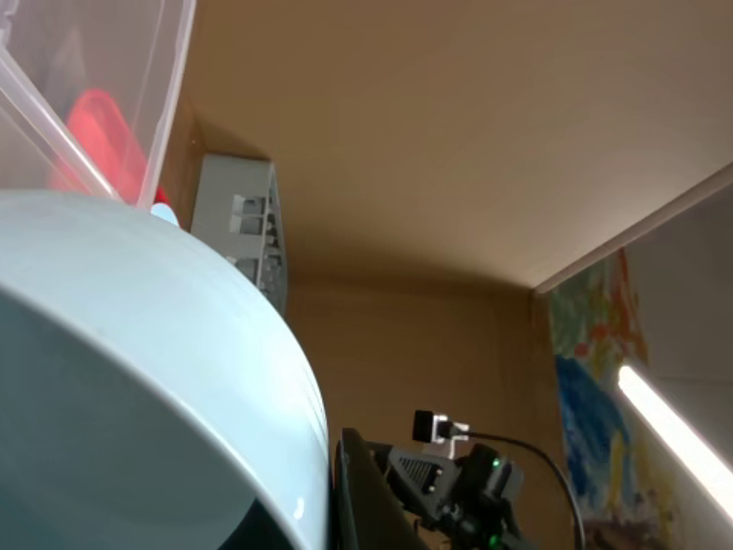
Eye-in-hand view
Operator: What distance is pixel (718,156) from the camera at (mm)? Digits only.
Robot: 688
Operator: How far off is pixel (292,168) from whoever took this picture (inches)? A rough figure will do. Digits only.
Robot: 30
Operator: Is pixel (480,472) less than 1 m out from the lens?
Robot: Yep
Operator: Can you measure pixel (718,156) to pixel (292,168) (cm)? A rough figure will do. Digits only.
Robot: 59
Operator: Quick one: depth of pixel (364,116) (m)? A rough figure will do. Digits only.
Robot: 0.64
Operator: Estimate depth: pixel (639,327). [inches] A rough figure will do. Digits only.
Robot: 97
